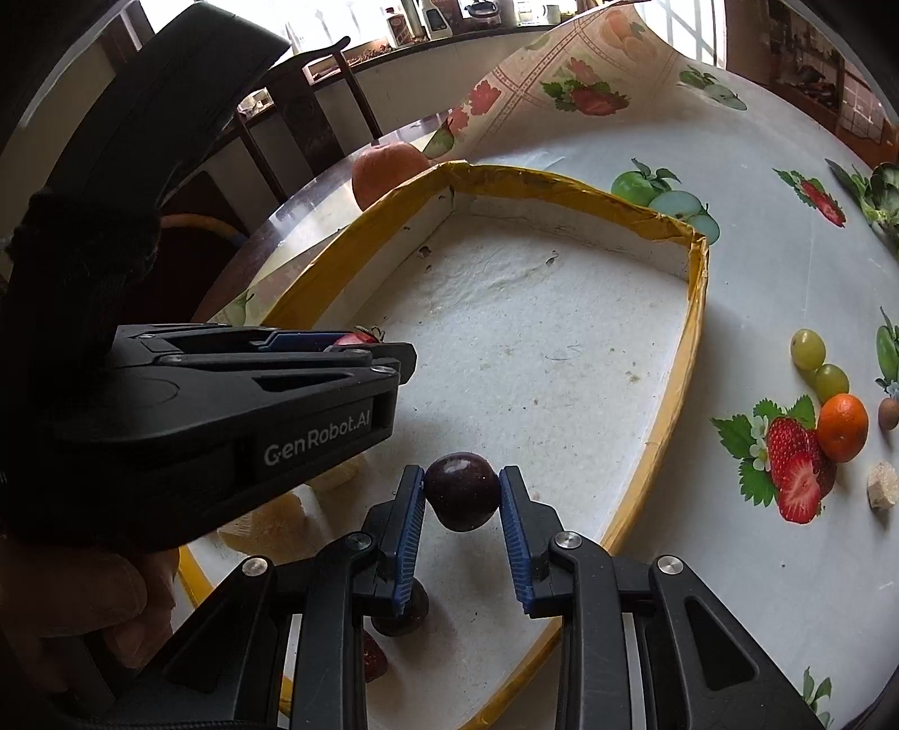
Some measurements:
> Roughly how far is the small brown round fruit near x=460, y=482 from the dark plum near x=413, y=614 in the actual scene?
about 5.7 centimetres
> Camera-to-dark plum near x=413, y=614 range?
about 10.9 centimetres
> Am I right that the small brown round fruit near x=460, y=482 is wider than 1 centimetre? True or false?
true
